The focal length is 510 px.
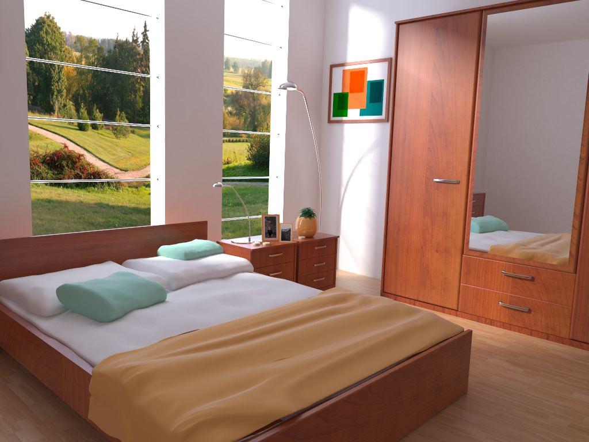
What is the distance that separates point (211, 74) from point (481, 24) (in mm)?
1884

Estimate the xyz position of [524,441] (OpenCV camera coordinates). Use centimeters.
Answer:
(88, 84, 194)

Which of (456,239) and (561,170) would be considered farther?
(456,239)

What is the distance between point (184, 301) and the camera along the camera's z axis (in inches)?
98.1

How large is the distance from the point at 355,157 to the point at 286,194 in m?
0.69

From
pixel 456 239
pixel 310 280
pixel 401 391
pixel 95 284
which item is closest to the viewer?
pixel 401 391

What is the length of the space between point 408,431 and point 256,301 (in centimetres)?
97

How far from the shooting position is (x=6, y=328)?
2359 mm

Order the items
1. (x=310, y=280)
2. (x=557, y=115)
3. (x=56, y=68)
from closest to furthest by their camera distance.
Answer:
(x=557, y=115) < (x=310, y=280) < (x=56, y=68)

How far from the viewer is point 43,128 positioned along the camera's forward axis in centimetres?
495

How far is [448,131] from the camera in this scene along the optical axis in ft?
11.1

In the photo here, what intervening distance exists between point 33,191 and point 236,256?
2824 mm

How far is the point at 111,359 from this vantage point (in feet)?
5.83

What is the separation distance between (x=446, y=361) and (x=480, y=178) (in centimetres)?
151

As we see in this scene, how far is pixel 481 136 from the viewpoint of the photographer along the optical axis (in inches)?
127

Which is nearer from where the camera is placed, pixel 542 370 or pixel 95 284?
pixel 95 284

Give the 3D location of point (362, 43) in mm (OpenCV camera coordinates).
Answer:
(576, -1512, 4346)

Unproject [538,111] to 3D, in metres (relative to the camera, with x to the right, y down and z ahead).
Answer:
(1.42, -0.64, 2.98)

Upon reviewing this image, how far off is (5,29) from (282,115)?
2.21 meters

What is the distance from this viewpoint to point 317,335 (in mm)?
2064

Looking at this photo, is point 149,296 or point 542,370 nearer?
point 149,296

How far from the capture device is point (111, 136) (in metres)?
5.39

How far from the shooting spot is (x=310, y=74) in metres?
4.55
